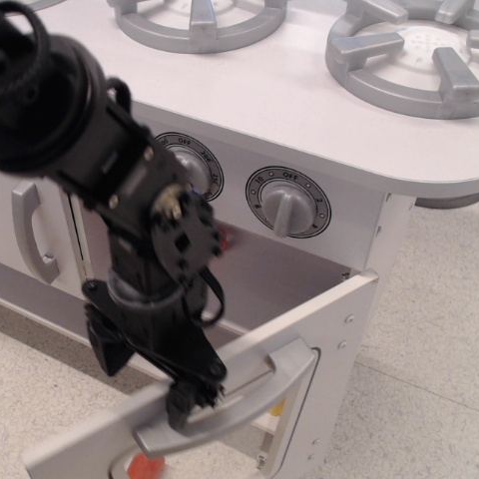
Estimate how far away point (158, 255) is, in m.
0.262
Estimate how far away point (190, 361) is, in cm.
32.4
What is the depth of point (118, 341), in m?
0.379
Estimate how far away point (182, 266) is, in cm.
28.0
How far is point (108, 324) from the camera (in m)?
0.362
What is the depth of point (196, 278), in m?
0.321
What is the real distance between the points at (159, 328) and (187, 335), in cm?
2.7
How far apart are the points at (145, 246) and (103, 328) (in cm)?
10.3
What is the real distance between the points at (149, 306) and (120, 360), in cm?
11.1
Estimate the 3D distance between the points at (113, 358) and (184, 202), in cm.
16.5
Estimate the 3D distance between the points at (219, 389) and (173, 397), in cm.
2.6
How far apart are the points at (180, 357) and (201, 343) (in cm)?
1.4
